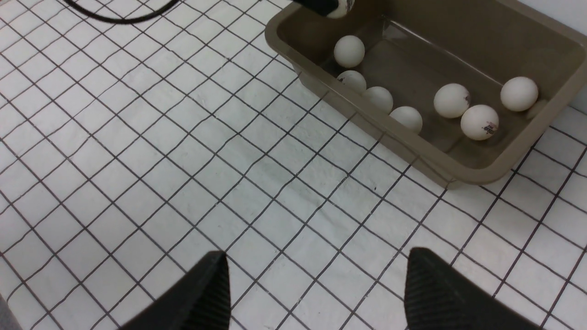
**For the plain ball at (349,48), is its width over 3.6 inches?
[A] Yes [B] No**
[B] No

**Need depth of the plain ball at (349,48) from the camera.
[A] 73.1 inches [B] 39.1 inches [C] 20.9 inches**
[C] 20.9 inches

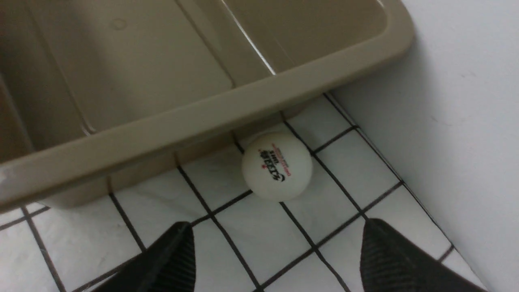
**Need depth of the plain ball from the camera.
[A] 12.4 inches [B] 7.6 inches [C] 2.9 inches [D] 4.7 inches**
[B] 7.6 inches

